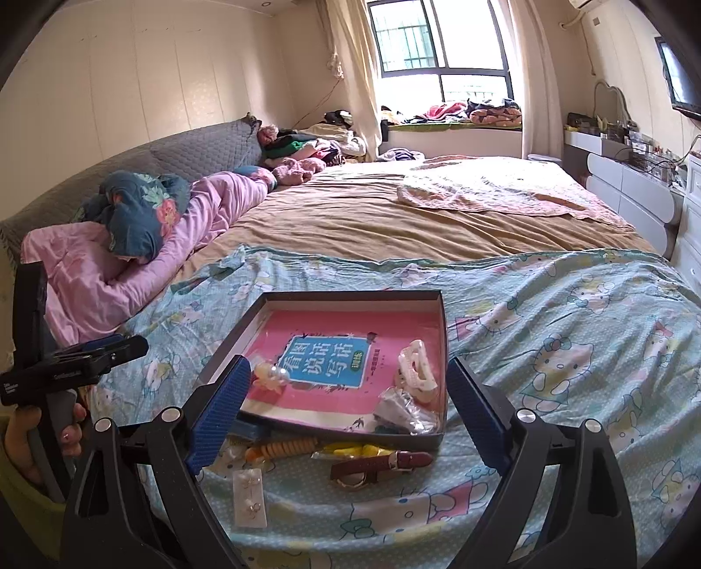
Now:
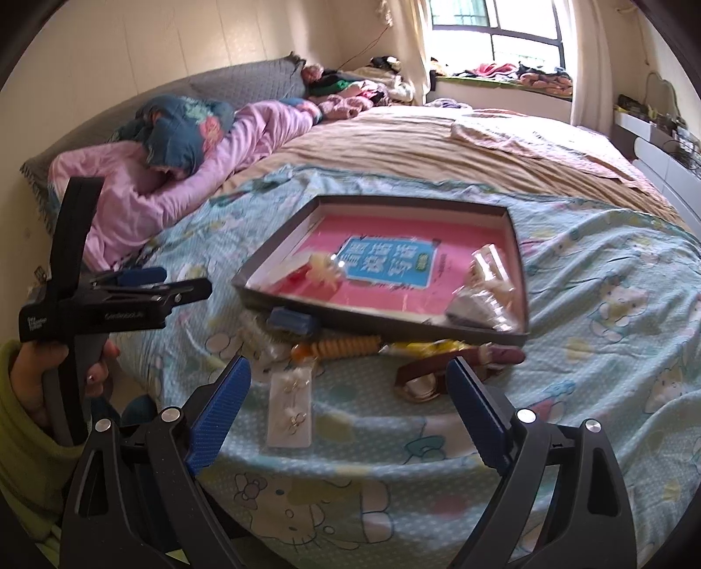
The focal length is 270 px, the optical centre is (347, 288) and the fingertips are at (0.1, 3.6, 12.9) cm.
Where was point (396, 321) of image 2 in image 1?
[326, 430]
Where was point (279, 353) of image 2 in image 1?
[237, 454]
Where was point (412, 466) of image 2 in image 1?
[344, 542]
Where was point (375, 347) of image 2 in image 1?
[312, 448]
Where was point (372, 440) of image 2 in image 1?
[313, 522]
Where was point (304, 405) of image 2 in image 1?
[258, 497]
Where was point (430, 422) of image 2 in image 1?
[358, 509]
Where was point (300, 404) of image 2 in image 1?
[256, 496]
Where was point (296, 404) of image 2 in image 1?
[253, 496]
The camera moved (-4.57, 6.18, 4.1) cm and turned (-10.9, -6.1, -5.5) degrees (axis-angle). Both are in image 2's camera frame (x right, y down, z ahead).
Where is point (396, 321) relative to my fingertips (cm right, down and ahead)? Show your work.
In image 1: (326, 430)
Lens distortion: too large to triangulate
Estimated depth ≈ 21.4 cm
Right of the camera = (x − centre x) × depth ÷ focal length = (396 − 347) × 21.4 ÷ 270 = 3.9 cm
Down from the camera = (y − centre y) × depth ÷ focal length = (321 − 288) × 21.4 ÷ 270 = 2.6 cm
Offset = (right, down, depth) − fingertips = (3.9, 2.6, 21.4) − (0.1, 3.6, 12.9) = (3.8, -1.0, 8.5) cm
Between the fingers? no
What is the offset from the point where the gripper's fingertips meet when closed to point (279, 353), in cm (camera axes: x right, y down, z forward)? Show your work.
In image 1: (237, 454)
Lens distortion: too large to triangulate
Estimated depth ≈ 23.6 cm
Right of the camera ≈ -6.2 cm
Down from the camera ≈ 6.0 cm
Offset = (right, down, depth) − fingertips = (-6.2, 6.0, 23.6) − (0.1, 3.6, 12.9) = (-6.3, 2.4, 10.7) cm
Between the fingers? no
